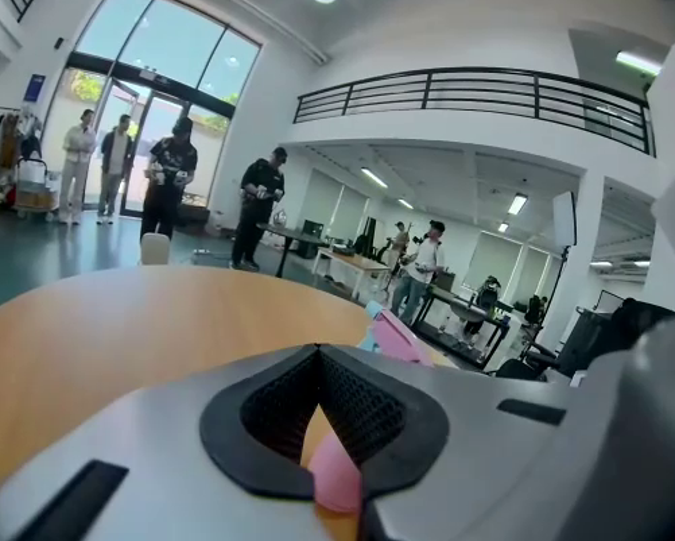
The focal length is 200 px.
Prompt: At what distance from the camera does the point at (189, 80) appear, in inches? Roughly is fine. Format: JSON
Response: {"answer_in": 72}

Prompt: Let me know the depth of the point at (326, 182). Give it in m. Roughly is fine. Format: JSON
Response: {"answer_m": 4.67}

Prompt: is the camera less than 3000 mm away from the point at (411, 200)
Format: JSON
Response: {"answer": false}

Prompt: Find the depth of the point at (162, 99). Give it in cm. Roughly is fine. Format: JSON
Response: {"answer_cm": 174}

